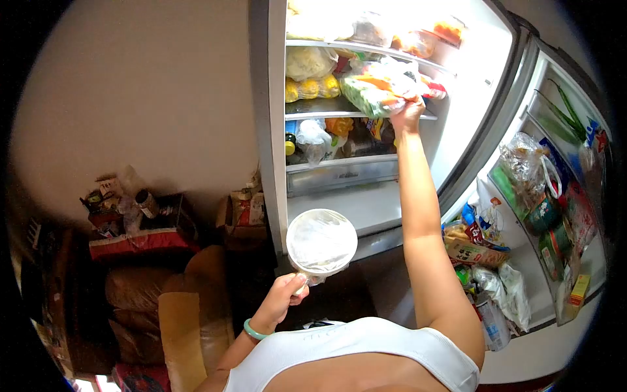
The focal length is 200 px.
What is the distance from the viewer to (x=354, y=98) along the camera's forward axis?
1.143 feet

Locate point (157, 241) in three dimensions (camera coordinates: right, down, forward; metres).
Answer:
(-0.840, 0.262, 0.840)

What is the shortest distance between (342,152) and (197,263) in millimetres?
746

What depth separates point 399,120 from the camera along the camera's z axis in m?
0.361

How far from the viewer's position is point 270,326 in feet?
1.078

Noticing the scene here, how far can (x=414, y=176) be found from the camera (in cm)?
34.9

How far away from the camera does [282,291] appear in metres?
0.348

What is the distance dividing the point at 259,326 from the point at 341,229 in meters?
0.272

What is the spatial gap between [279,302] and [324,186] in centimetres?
32.7

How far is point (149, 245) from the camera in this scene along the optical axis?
2.680 ft

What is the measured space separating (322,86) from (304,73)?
5.5 cm

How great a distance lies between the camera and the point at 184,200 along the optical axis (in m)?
0.944

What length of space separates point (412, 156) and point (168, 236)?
3.722 ft

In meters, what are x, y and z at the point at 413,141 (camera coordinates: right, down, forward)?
(0.206, -0.105, 0.357)

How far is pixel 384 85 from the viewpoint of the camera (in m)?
0.333

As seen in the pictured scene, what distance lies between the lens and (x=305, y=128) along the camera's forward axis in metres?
0.391

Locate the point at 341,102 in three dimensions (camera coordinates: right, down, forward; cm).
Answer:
(6.9, -20.9, 42.4)
